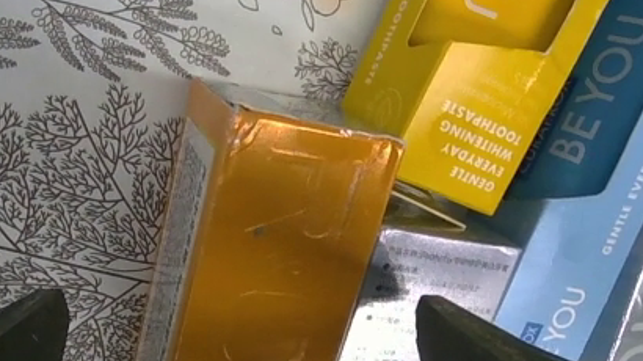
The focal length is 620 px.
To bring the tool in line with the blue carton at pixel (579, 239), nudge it right.
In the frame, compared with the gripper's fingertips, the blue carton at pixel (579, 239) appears higher.
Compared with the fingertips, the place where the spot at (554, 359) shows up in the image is lower.
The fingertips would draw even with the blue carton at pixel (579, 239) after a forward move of 0.022 meters.
